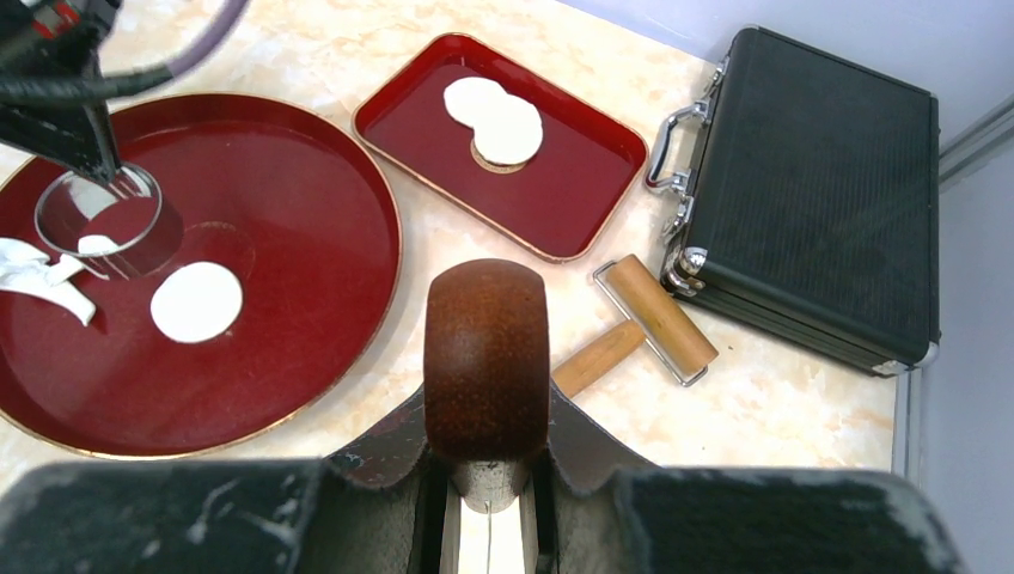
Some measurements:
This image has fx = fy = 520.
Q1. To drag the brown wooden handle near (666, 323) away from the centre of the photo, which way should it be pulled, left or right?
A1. right

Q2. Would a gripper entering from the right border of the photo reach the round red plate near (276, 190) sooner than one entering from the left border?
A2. no

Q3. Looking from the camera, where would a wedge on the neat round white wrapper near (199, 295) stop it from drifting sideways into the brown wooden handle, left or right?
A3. right

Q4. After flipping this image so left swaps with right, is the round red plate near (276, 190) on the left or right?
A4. right

